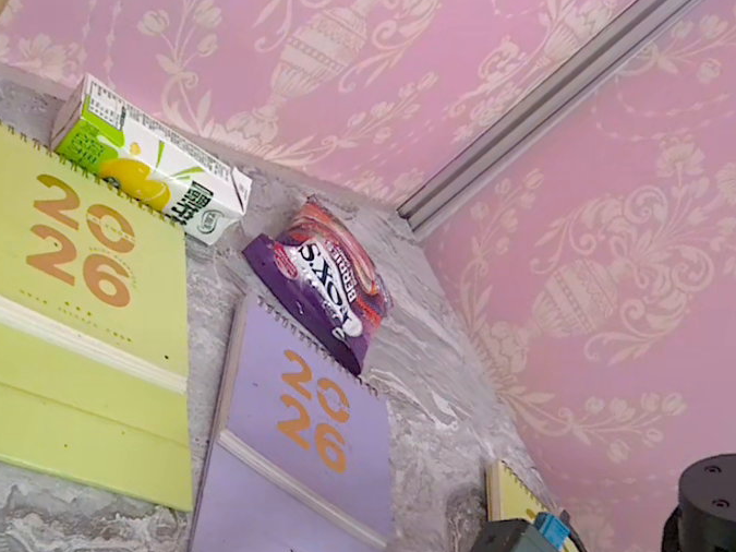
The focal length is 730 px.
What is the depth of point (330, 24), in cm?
64.0
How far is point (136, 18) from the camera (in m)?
0.552
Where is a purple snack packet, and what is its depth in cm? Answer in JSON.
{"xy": [313, 265], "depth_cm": 59.5}
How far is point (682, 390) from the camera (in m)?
0.789
